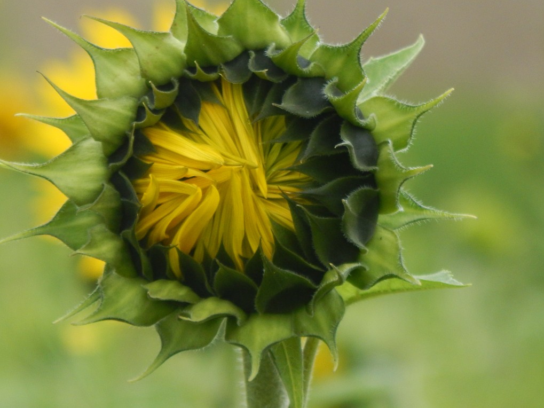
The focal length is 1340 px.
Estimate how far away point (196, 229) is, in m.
0.320
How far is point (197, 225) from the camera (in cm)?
31.9
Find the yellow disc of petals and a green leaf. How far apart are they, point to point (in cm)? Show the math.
Yellow disc of petals: pixel (217, 182), depth ≈ 31.7 cm
Green leaf: pixel (399, 286), depth ≈ 32.9 cm
Gap across the image ≈ 5.2 cm
Depth gap = 32.9 - 31.7 = 1.2 cm
Straight-line distance = √(gap across the image² + depth gap²) = √(5.2² + 1.2²) = 5.3 cm
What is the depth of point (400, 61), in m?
0.344
